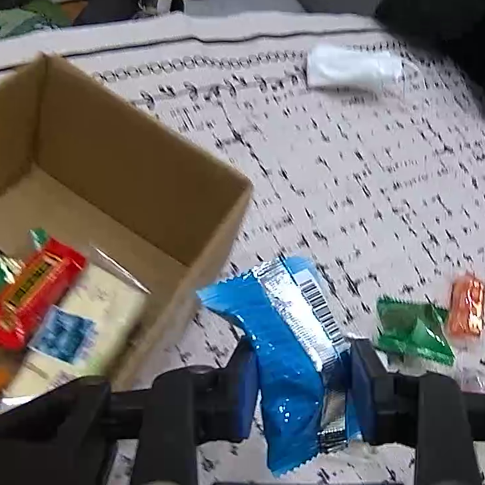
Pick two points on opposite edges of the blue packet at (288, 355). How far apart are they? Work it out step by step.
True size ≈ 5.7 cm
Edge pixels: (253, 269), (327, 450)
Size in pixels = √((327 - 253)² + (450 - 269)²) = 196 px
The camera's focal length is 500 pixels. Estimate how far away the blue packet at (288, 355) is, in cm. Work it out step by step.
Depth = focal length × true size / size in pixels = 500 × 5.7 / 196 = 14.5 cm
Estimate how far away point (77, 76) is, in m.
0.250
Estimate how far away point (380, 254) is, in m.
0.388
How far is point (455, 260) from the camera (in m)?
0.415
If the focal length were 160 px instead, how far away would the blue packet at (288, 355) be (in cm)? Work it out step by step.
Depth = focal length × true size / size in pixels = 160 × 5.7 / 196 = 4.7 cm
